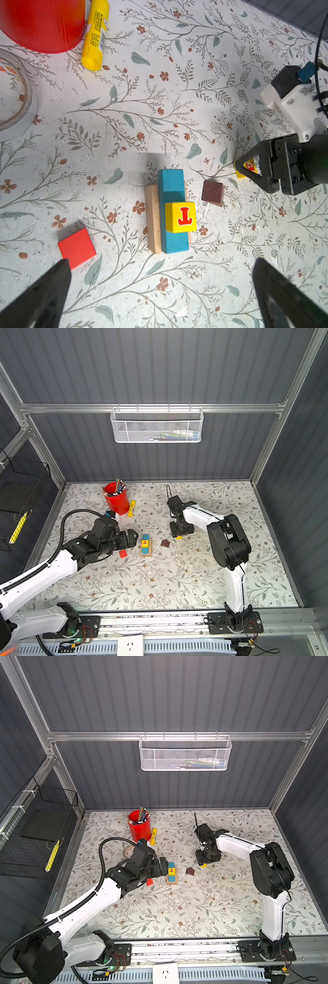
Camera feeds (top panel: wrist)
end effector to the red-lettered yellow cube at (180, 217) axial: 90 mm.
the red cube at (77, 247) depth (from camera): 196 mm.
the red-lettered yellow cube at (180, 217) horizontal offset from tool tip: Right by 22 mm.
